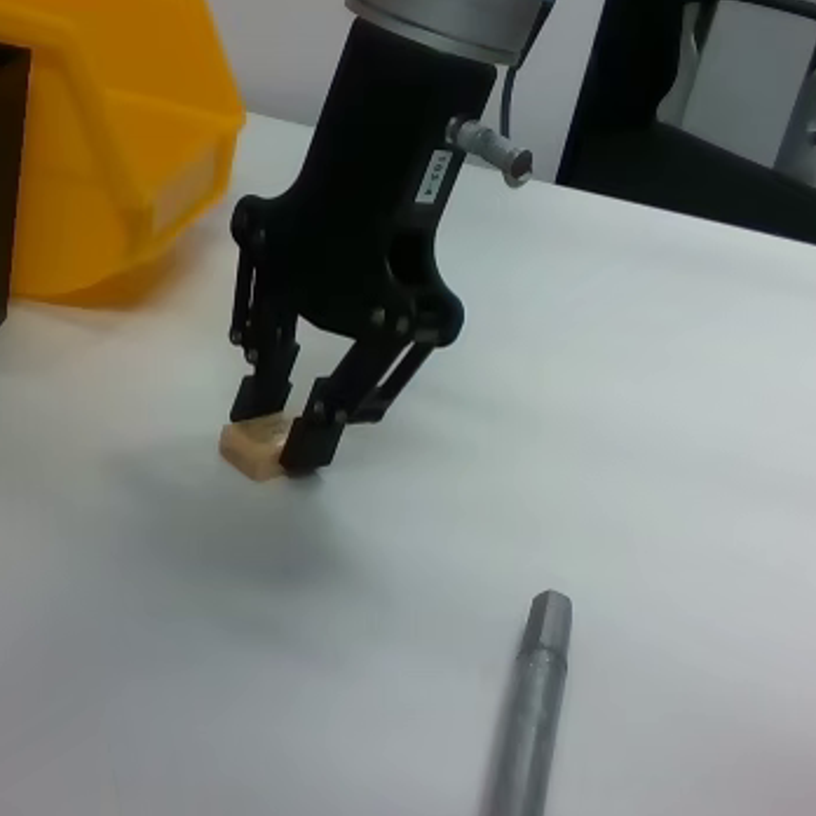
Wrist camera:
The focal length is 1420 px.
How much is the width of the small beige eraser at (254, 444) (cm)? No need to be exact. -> 2 centimeters
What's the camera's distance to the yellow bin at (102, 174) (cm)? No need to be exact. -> 54 centimeters
